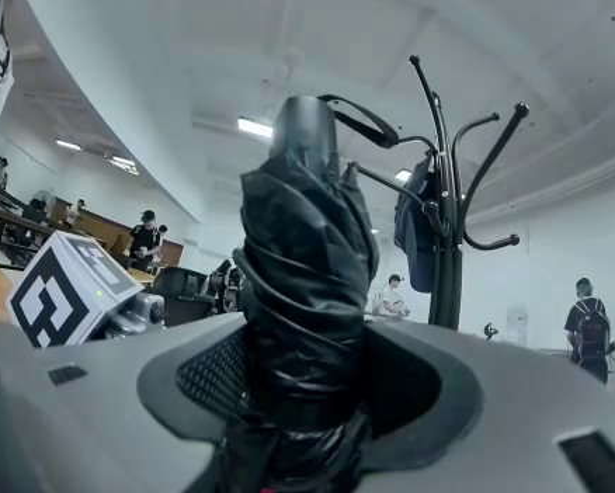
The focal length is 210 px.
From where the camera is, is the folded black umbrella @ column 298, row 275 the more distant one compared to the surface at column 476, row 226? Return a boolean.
False

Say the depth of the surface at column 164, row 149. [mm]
2900 millimetres.

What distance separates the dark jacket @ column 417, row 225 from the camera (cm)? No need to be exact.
39 centimetres.

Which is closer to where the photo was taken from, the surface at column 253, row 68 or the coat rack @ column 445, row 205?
The coat rack @ column 445, row 205.

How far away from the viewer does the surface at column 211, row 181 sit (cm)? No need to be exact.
514 centimetres.

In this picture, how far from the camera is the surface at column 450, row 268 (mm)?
332 millimetres.

